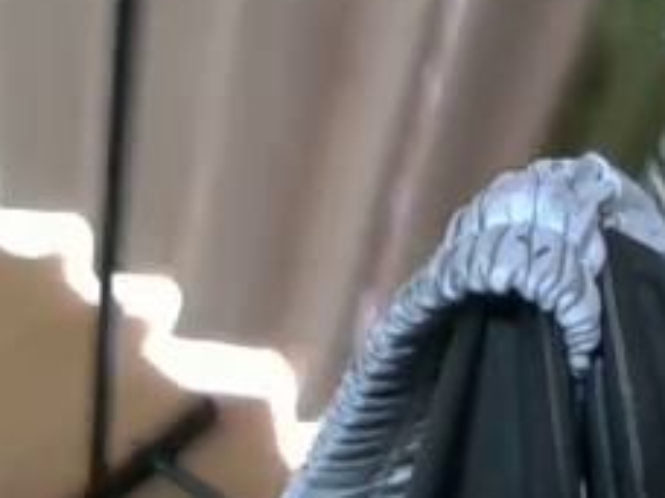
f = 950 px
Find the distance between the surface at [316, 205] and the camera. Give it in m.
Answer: 1.02 m
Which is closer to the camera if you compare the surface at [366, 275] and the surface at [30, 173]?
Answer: The surface at [366, 275]
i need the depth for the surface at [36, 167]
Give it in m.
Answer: 1.23 m
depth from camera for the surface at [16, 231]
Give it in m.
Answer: 1.33 m
